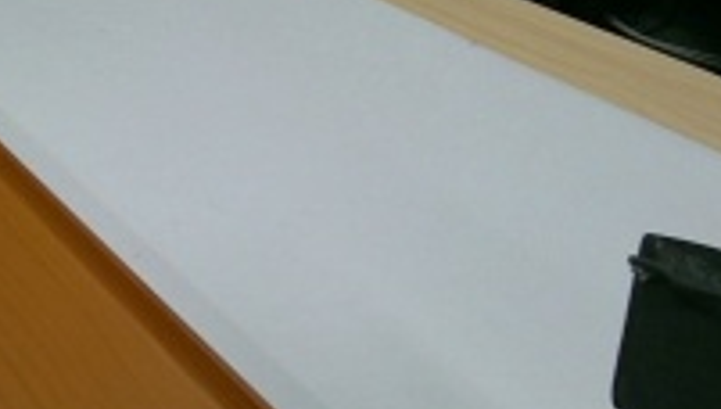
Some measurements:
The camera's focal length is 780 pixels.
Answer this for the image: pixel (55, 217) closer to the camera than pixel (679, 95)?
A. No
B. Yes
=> B
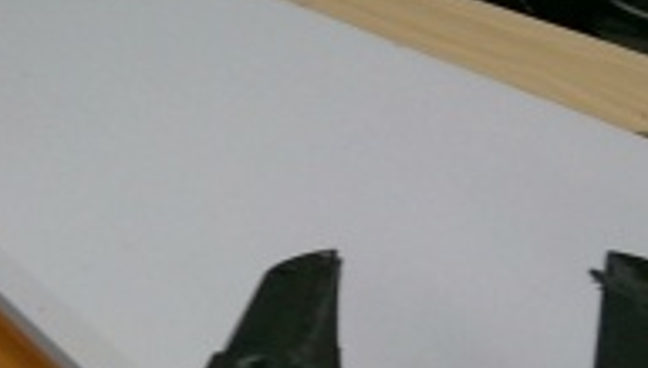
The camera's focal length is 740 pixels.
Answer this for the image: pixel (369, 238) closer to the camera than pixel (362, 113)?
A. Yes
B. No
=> A
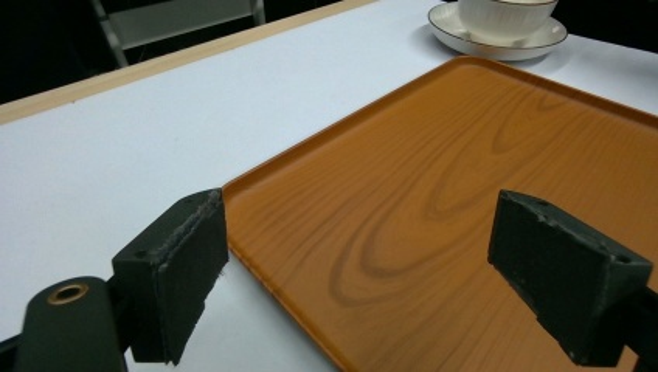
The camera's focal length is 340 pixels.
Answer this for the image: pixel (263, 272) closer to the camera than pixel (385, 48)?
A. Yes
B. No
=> A
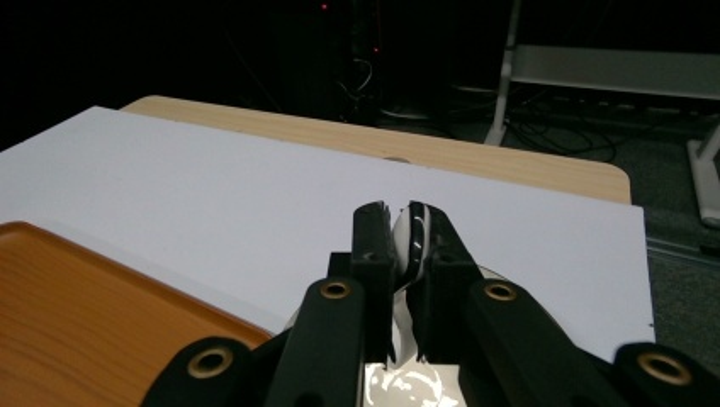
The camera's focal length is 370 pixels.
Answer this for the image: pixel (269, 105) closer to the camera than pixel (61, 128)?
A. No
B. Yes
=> A
